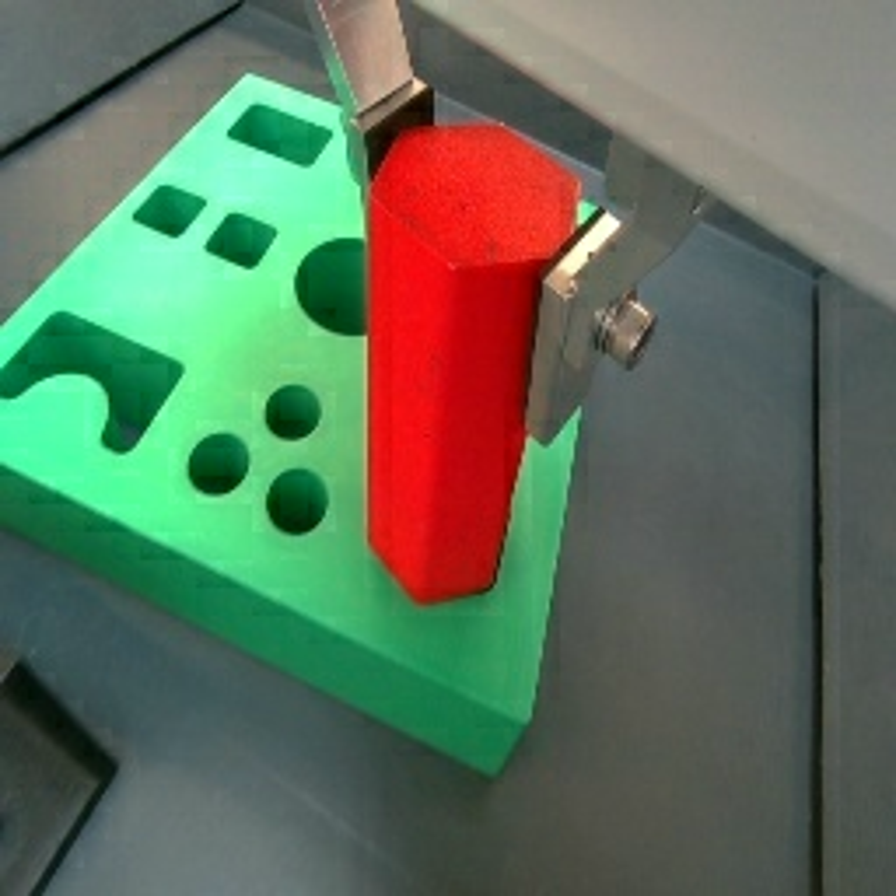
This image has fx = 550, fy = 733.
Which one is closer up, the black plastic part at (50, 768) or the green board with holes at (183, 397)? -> the black plastic part
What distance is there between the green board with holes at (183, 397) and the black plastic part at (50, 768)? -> 10 cm
